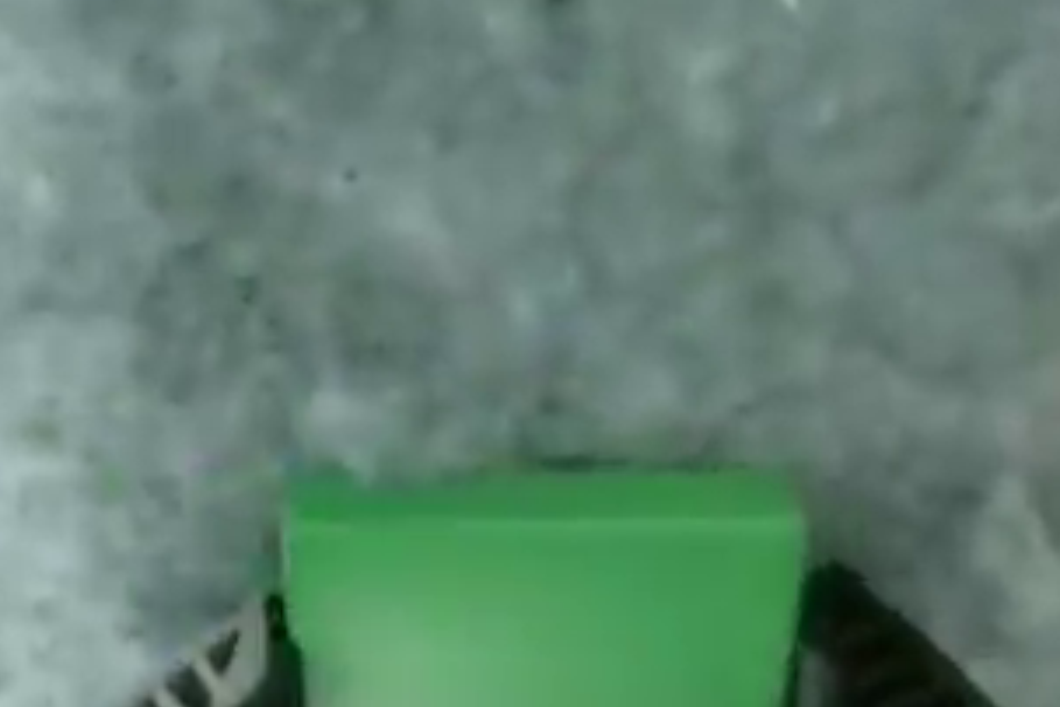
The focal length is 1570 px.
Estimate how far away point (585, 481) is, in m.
0.117
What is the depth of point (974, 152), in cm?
10.8
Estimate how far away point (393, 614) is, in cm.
11.5
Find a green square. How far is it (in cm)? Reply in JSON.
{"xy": [543, 705], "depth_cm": 11.8}
